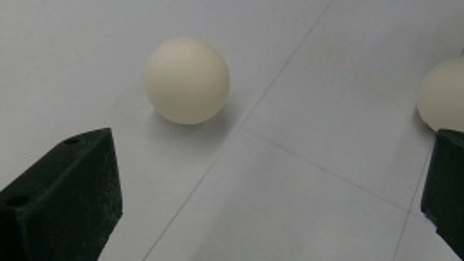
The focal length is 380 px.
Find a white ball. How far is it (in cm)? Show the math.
Pixel: (188, 80)
Edges: (187, 38), (187, 123)
Size in pixels = 123 - 38 = 85 px
Real size ≈ 3.7 cm
Distance from the camera = focal length · real size / size in pixels = 380 · 3.7 / 85 = 16.5 cm
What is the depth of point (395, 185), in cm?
18.3
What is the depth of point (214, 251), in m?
0.15
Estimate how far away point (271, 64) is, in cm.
22.1
